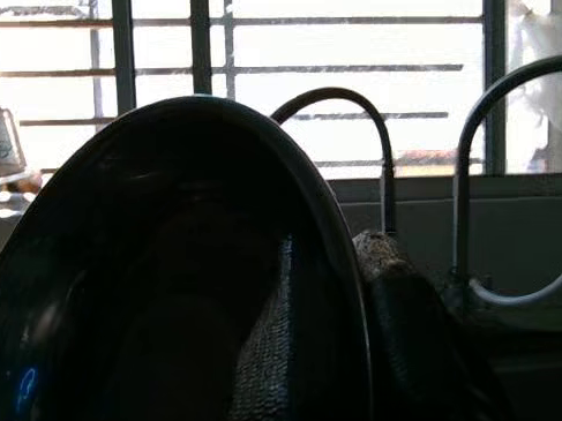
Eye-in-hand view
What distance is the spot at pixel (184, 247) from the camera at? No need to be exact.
around 17 cm
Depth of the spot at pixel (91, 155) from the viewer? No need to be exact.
around 15 cm
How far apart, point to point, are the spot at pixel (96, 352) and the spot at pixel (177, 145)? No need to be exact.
around 8 cm
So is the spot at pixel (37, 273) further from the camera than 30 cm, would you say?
nope
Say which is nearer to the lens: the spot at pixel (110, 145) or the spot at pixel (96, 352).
the spot at pixel (110, 145)
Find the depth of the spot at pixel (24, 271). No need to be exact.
around 17 cm
